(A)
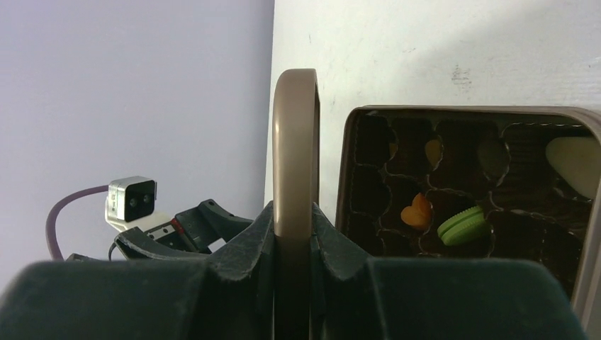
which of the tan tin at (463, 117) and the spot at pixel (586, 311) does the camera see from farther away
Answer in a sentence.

Comparing how far the tan tin at (463, 117) and the spot at pixel (586, 311) are from the camera, the farther is the tan tin at (463, 117).

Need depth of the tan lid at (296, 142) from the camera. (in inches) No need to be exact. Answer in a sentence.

From the viewpoint of this photo, the tan lid at (296, 142) is 4 inches away.

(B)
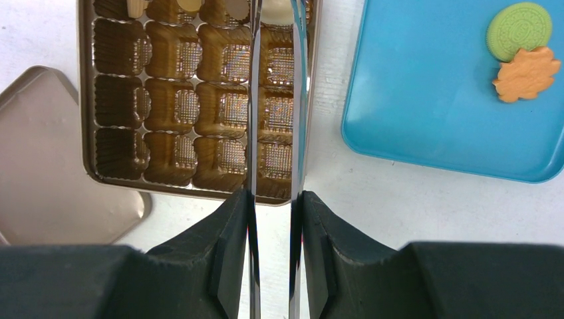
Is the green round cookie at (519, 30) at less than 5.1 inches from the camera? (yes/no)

no

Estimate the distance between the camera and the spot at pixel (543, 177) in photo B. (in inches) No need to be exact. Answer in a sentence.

From where the picture was taken, the spot at pixel (543, 177) in photo B is about 10 inches away.

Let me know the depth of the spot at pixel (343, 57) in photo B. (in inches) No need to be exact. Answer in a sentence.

The distance between the lens and the spot at pixel (343, 57) in photo B is 10 inches.

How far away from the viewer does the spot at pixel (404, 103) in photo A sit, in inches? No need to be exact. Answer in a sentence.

The camera sees the spot at pixel (404, 103) in photo A at a depth of 11 inches.

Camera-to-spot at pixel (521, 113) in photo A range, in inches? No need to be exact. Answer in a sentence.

The estimated depth of the spot at pixel (521, 113) in photo A from the camera is 5 inches.

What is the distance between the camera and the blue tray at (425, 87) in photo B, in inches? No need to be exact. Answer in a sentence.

In camera coordinates, the blue tray at (425, 87) in photo B has a depth of 10 inches.

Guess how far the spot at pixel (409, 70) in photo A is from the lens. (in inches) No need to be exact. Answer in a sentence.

The distance from the camera to the spot at pixel (409, 70) in photo A is 11 inches.

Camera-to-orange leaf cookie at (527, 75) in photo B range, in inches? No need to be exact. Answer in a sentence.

From where the picture was taken, the orange leaf cookie at (527, 75) in photo B is about 9 inches away.

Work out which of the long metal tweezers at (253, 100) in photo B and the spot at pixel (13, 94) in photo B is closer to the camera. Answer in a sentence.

Weighing the long metal tweezers at (253, 100) in photo B against the spot at pixel (13, 94) in photo B for camera distance, the nearer is the long metal tweezers at (253, 100) in photo B.

